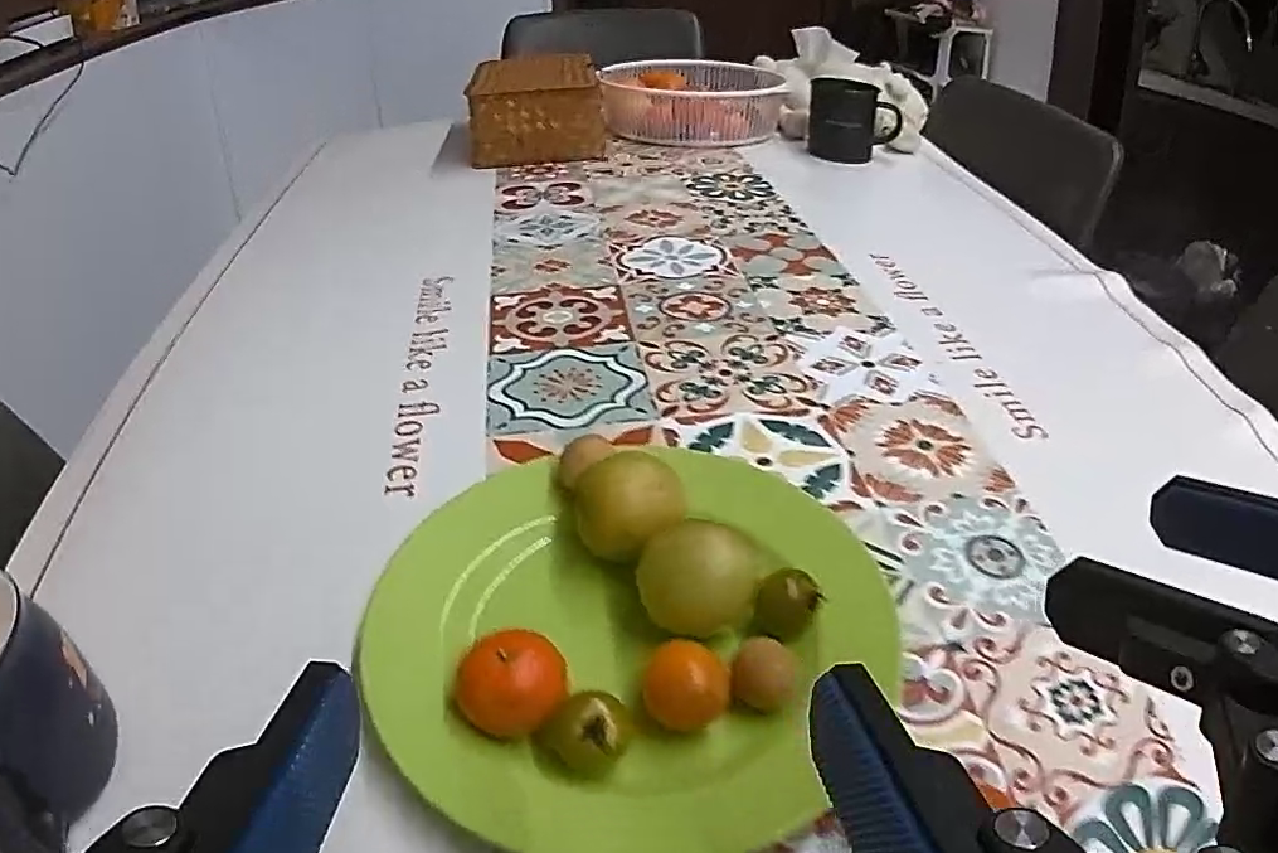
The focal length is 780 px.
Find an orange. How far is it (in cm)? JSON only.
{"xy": [513, 684], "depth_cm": 26.7}
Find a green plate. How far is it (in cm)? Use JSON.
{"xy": [499, 560], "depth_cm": 35.0}
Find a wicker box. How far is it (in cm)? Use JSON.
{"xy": [533, 110], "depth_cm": 82.1}
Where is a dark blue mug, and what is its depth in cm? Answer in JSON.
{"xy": [9, 712], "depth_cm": 21.4}
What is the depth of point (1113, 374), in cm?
47.8
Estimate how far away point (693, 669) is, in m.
0.27
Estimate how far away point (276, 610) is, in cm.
34.6
